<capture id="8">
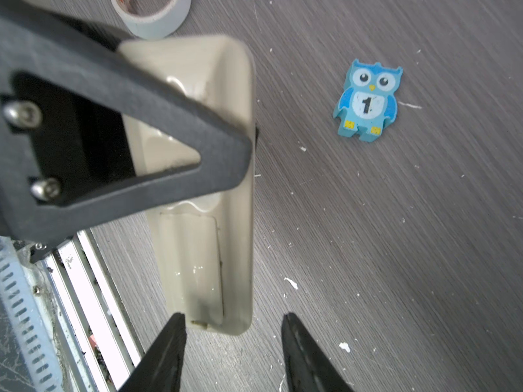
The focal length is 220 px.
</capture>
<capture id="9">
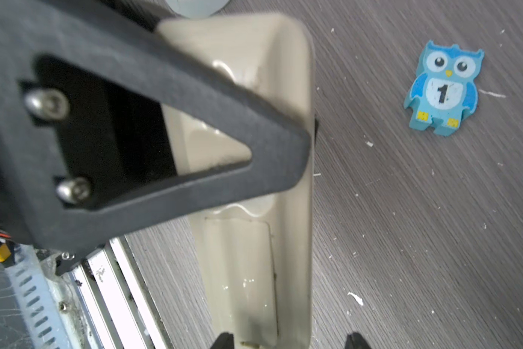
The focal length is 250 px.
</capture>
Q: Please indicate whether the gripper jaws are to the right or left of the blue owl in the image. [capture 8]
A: left
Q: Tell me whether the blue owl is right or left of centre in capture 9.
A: right
